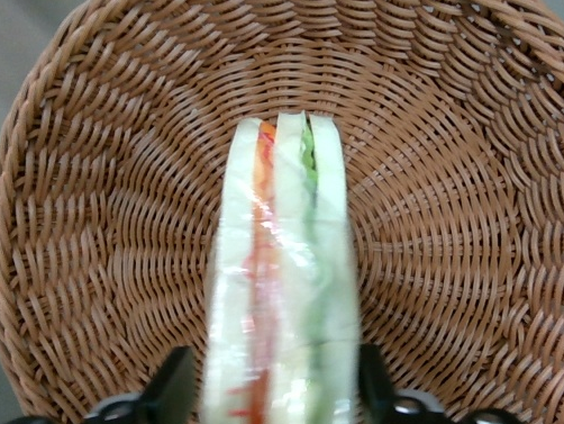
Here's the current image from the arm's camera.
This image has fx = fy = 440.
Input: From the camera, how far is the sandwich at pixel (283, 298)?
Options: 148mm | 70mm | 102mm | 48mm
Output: 148mm
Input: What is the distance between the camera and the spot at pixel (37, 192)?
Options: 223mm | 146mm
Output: 223mm
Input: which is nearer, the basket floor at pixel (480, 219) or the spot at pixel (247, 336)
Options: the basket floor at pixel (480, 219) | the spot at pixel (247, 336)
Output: the spot at pixel (247, 336)
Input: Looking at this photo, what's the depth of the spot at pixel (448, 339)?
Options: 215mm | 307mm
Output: 215mm
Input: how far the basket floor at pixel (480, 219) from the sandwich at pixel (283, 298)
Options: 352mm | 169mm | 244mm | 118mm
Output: 118mm
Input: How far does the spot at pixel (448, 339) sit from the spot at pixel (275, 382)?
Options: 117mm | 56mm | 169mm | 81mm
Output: 117mm
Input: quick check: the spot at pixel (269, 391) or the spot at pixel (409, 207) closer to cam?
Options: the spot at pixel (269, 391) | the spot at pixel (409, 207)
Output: the spot at pixel (269, 391)
